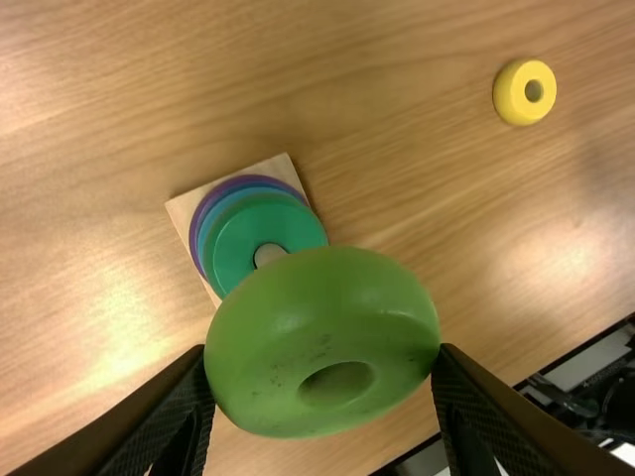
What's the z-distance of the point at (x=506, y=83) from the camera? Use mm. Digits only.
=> 292
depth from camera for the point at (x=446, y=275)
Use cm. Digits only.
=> 31.9
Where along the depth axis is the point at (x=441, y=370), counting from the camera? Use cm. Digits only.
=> 8.7
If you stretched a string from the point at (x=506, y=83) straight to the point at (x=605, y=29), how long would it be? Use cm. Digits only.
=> 12.5
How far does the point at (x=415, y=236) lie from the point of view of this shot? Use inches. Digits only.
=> 12.0
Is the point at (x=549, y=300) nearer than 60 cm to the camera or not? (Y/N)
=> Y.
